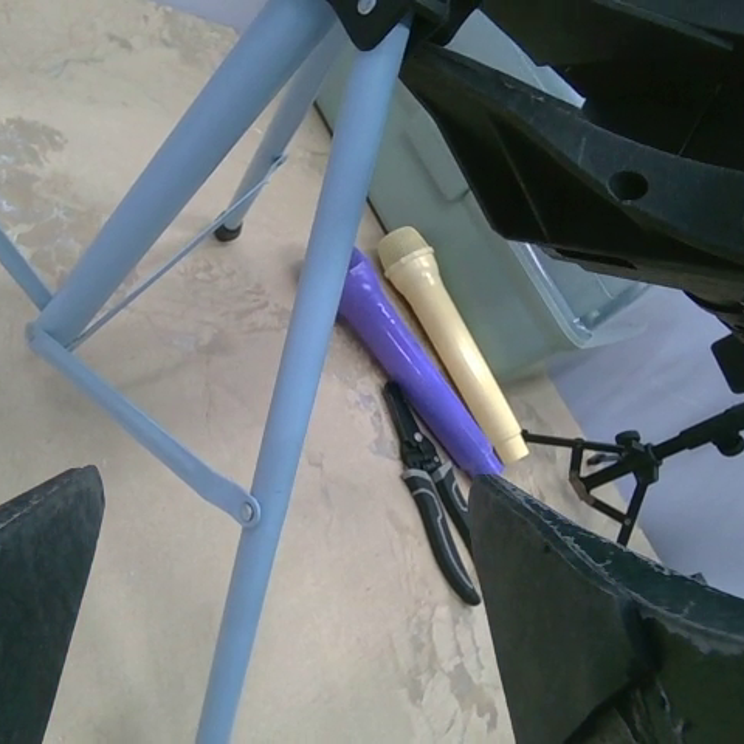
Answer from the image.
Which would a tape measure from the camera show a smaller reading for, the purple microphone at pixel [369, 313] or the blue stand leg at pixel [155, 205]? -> The blue stand leg.
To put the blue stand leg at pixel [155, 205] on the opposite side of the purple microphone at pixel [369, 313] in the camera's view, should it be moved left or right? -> Right.
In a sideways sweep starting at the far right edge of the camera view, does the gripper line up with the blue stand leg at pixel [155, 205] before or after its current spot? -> After.
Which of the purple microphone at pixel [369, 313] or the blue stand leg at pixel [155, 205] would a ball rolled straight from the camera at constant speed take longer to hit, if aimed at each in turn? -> The purple microphone.
